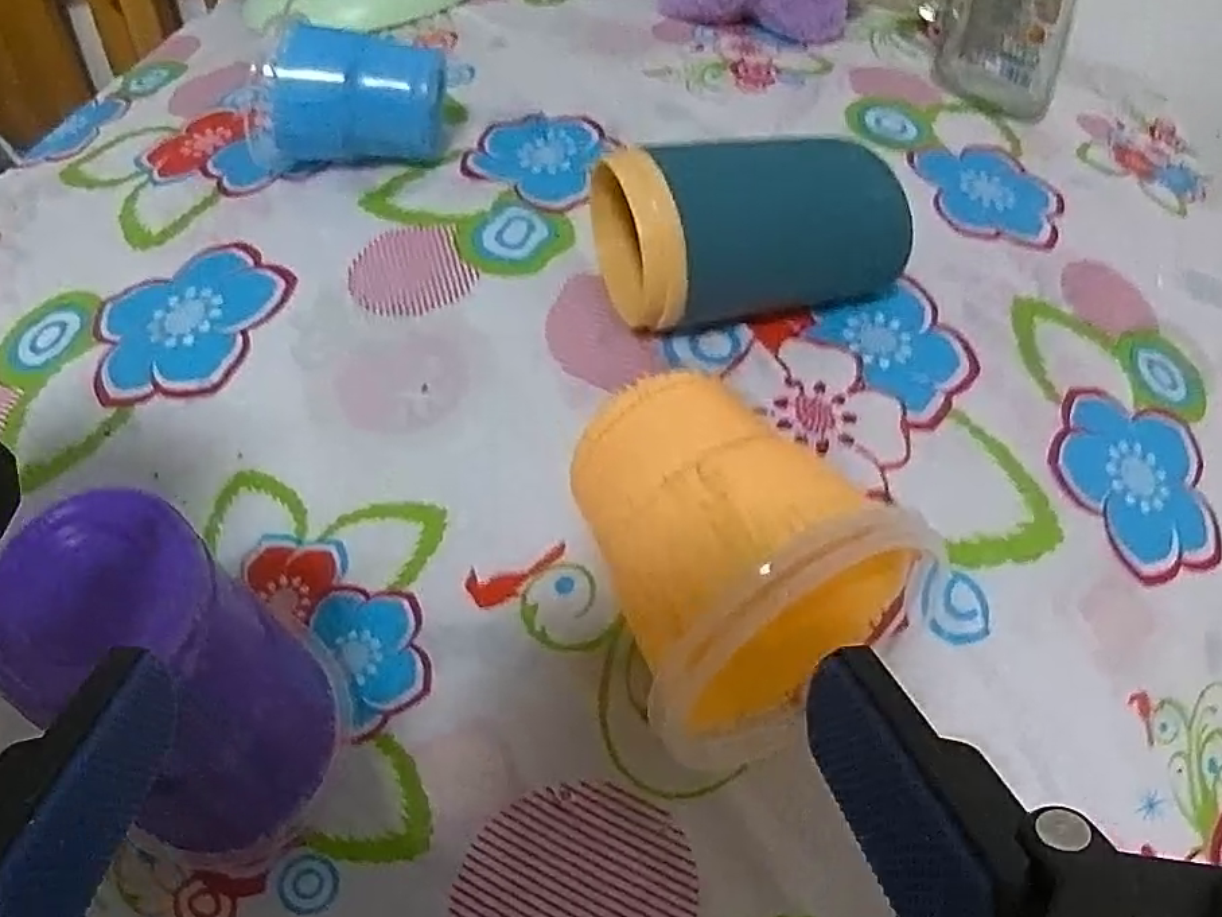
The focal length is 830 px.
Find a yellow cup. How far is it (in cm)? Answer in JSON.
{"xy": [732, 570], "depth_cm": 15.7}
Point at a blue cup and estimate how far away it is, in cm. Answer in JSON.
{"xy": [349, 92], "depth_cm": 33.6}
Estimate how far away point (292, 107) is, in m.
0.338
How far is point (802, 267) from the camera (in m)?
0.263
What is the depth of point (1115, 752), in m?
0.172
